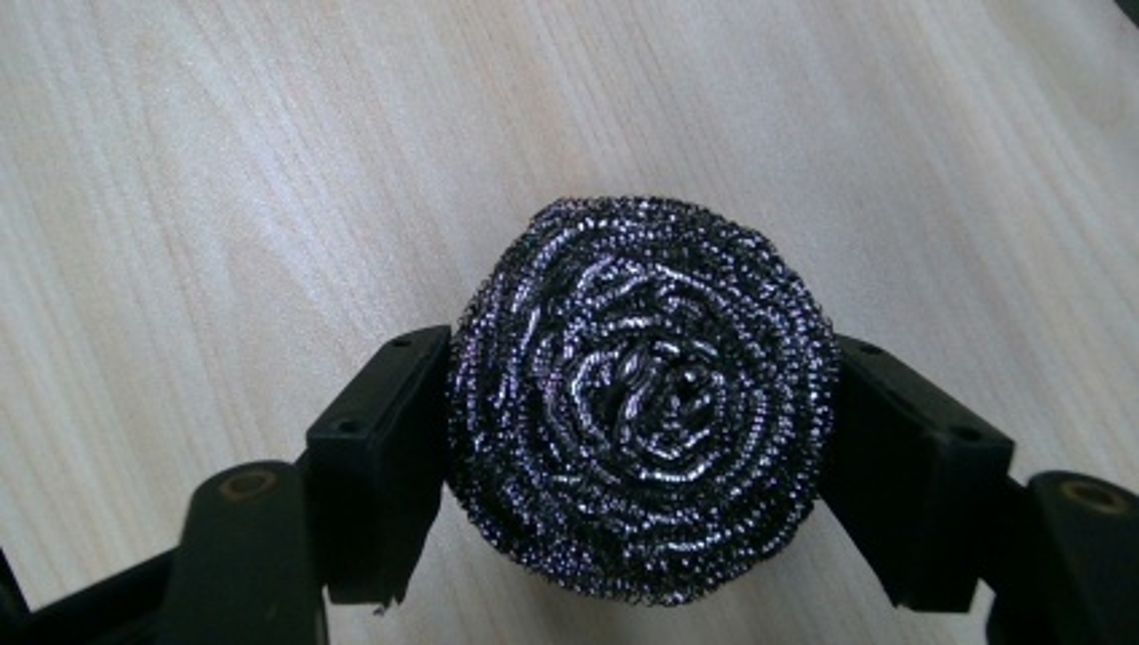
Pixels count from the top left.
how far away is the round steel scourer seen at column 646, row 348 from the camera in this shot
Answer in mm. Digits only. 76
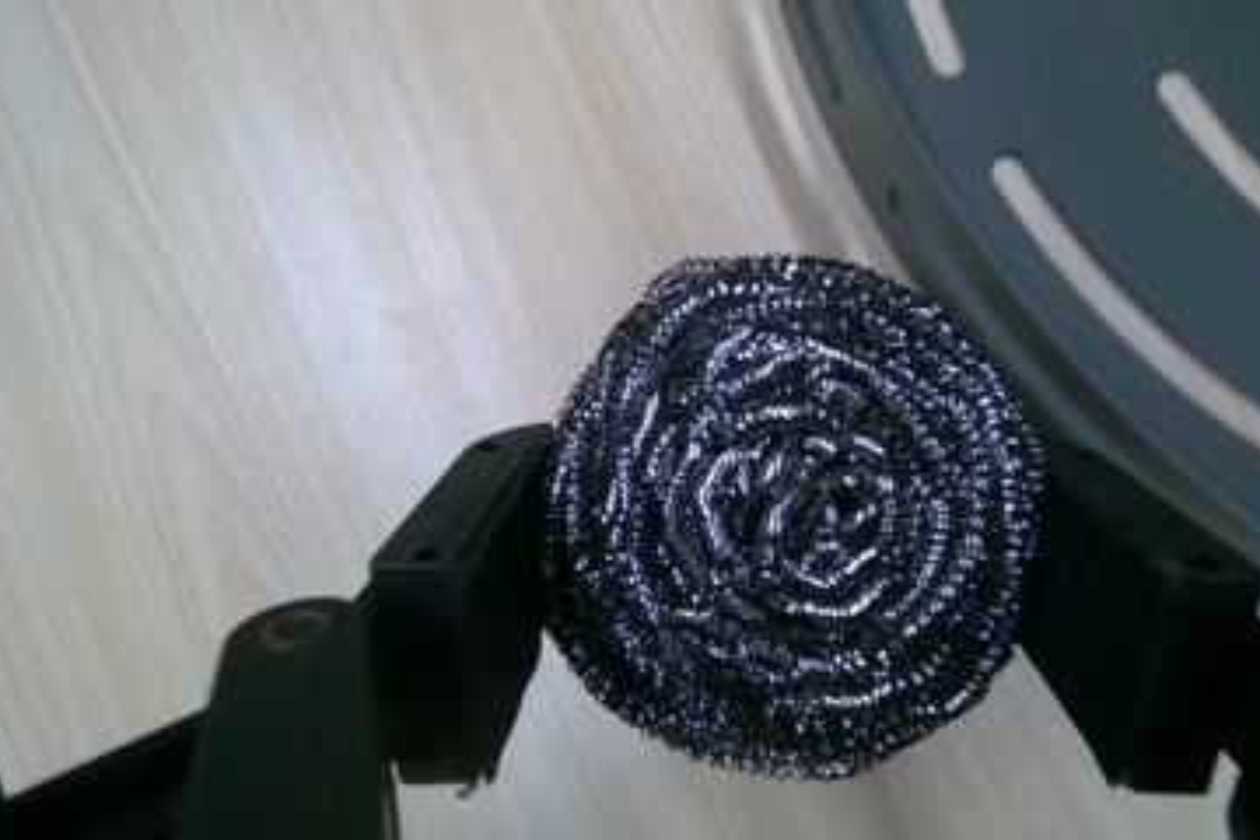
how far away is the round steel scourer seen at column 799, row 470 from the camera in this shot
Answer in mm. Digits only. 79
